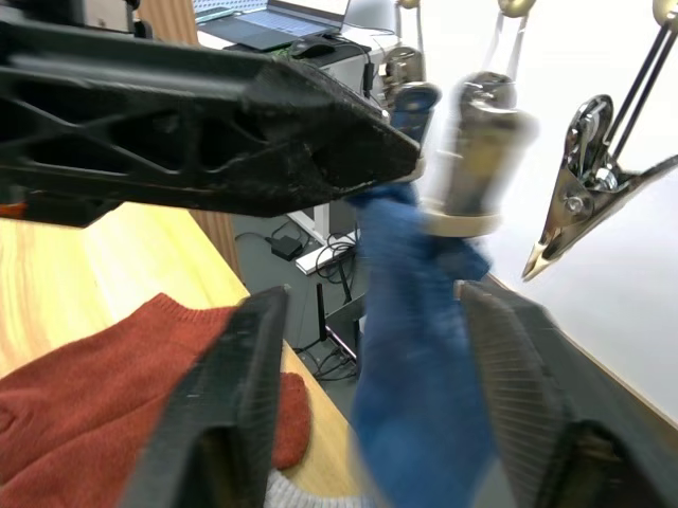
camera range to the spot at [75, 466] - 229 millimetres
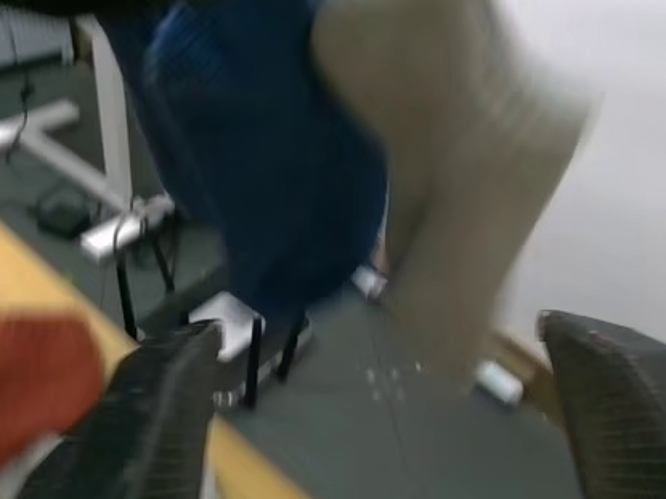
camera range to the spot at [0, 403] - 235 millimetres
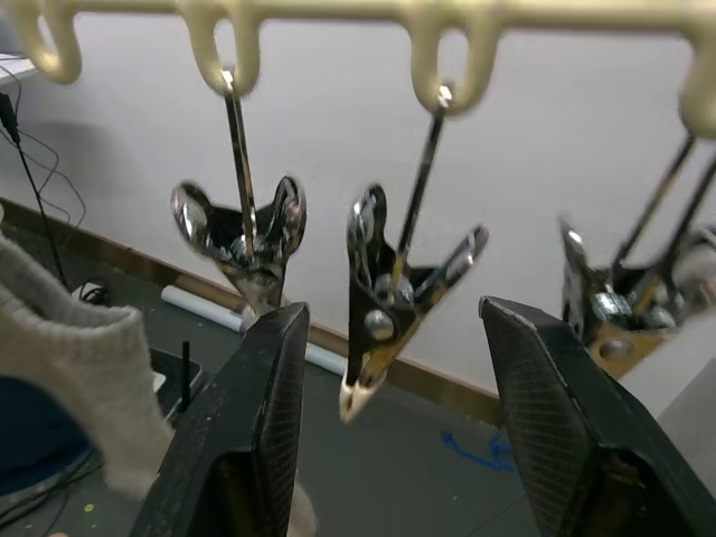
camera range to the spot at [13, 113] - 820 millimetres
